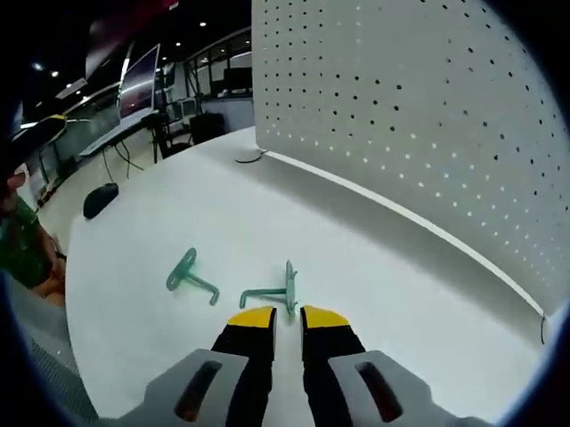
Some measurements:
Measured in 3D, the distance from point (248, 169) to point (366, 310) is 263 mm.
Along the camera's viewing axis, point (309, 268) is 161 mm out.
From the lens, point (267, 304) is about 135 mm away.
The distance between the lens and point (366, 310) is 128 mm.
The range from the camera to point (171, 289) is 133 mm.
